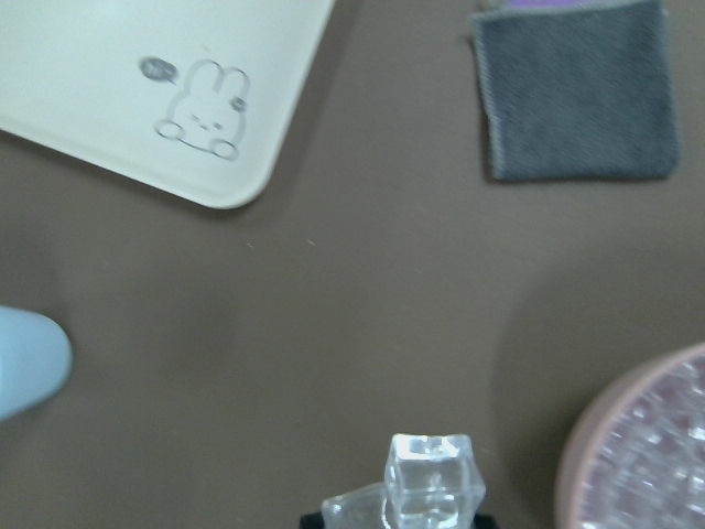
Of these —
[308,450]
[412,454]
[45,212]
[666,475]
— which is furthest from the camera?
[45,212]

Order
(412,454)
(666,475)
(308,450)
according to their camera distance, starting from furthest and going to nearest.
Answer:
(308,450)
(666,475)
(412,454)

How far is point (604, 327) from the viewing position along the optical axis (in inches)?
13.09

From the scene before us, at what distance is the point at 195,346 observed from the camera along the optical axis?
34.2 centimetres

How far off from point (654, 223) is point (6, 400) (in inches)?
16.00

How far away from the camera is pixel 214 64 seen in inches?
14.17

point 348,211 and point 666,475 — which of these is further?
point 348,211

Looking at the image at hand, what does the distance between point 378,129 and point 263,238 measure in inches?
4.29

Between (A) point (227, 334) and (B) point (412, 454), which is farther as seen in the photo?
(A) point (227, 334)

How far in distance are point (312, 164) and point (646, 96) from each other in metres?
0.23

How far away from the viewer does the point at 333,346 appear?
1.110ft

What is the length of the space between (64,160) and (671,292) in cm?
42.3

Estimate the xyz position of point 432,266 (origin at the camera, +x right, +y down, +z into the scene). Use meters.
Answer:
(0.053, 0.002, 0.341)

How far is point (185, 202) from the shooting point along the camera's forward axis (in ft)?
1.16

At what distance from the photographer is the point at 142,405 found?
13.37 inches

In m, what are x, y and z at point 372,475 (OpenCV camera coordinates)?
(0.012, 0.137, 0.329)

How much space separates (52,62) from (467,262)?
0.33 meters

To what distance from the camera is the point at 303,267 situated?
34.4 centimetres

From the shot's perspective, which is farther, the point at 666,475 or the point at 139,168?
the point at 139,168

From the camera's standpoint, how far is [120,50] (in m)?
0.36

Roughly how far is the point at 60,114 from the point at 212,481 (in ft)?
0.90

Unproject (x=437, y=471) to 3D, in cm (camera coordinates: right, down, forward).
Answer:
(2.4, 6.0, 14.8)

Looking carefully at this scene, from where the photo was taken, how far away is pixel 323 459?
1.088ft
